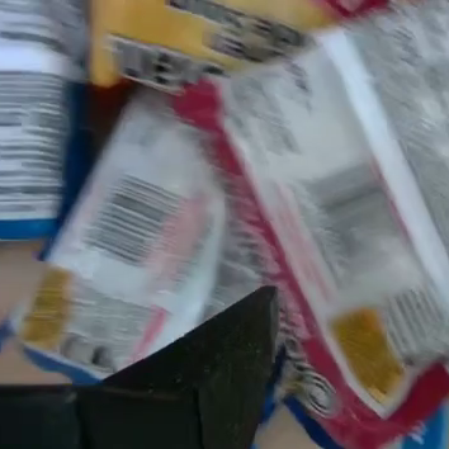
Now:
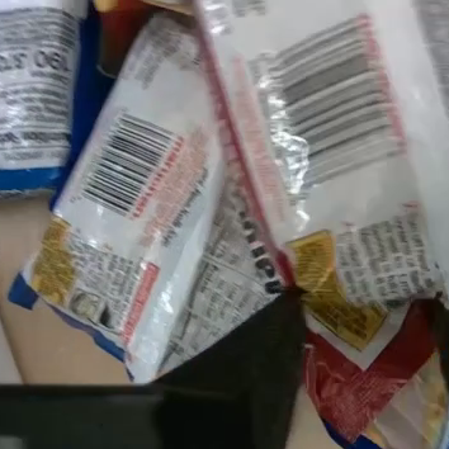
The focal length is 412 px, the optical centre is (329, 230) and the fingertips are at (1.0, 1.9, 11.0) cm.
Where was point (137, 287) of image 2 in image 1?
[146, 329]
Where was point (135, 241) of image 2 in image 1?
[143, 288]
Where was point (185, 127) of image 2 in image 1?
[188, 190]
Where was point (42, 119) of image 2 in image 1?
[39, 175]
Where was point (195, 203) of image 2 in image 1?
[201, 256]
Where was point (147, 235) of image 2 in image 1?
[156, 283]
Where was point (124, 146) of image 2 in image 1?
[128, 204]
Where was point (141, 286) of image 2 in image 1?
[150, 327]
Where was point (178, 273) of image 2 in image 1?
[185, 315]
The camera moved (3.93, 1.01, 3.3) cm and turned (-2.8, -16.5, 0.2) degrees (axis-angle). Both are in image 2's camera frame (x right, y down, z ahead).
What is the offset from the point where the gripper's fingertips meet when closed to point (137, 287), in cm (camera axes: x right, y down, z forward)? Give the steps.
In image 1: (146, 329)
Lens distortion: small
With the camera's turn undone = (146, 329) rotated by (2.8, 16.5, -0.2) degrees = (277, 301)
Shift in x = 277 − 137 = 140 px
Pixels from centre = 277 − 329 = -52 px
Depth = (focal length × move right − pixels from centre × move ahead) / shift = (412 × 3.93 − (-52) × 3.3) / 140 = (1619.16 − (-171.6)) / 140 = 1790.76 / 140 = 12.8 cm
Right of the camera = (x − centre x) × depth / focal length = (137 − 329) × 12.8 / 412 = -6.0 cm
Down from the camera = (y − centre y) × depth / focal length = (287 − 230) × 12.8 / 412 = 1.8 cm
Offset = (right, down, depth) − fingertips = (-6.0, 1.8, 12.8) − (1.0, 1.9, 11.0) = (-7.0, -0.1, 1.8) cm
Between the fingers? no
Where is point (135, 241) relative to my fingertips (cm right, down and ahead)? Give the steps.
In image 1: (143, 288)
Lens distortion: small
With the camera's turn undone = (143, 288) rotated by (2.8, 16.5, -0.2) degrees = (273, 264)
Shift in x = 273 − 135 = 138 px
Pixels from centre = 273 − 329 = -56 px
Depth = (focal length × move right − pixels from centre × move ahead) / shift = (412 × 3.93 − (-56) × 3.3) / 138 = (1619.16 − (-184.8)) / 138 = 1803.96 / 138 = 13.1 cm
Right of the camera = (x − centre x) × depth / focal length = (135 − 329) × 13.1 / 412 = -6.2 cm
Down from the camera = (y − centre y) × depth / focal length = (241 − 230) × 13.1 / 412 = 0.3 cm
Offset = (right, down, depth) − fingertips = (-6.2, 0.3, 13.1) − (1.0, 1.9, 11.0) = (-7.2, -1.6, 2.1) cm
Between the fingers? no
